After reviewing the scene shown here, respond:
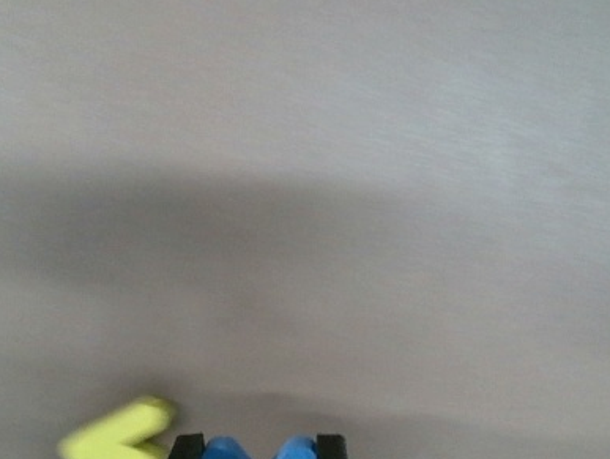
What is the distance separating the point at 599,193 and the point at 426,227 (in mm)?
51

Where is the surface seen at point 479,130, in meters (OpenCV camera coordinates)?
(0.051, -0.029, 0.178)

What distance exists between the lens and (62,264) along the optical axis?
0.610 ft

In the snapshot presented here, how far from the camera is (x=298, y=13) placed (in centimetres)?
17.6

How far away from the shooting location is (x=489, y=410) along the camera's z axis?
18.6cm

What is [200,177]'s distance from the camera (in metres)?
0.183

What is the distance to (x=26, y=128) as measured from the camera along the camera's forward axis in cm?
18.2

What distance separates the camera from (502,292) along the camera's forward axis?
0.183 metres

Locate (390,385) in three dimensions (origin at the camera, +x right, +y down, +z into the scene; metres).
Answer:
(0.026, 0.048, 0.187)

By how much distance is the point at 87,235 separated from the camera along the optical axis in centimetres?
18.5

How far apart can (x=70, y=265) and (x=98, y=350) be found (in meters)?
0.028

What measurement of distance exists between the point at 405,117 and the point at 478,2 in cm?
3.8

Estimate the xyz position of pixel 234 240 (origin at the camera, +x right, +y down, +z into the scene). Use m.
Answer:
(-0.021, 0.003, 0.184)

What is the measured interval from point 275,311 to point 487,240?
0.221 ft

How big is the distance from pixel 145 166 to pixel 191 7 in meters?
0.048

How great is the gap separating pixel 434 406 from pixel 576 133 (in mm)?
92

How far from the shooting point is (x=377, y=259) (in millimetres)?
183

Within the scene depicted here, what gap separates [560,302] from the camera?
0.182 m
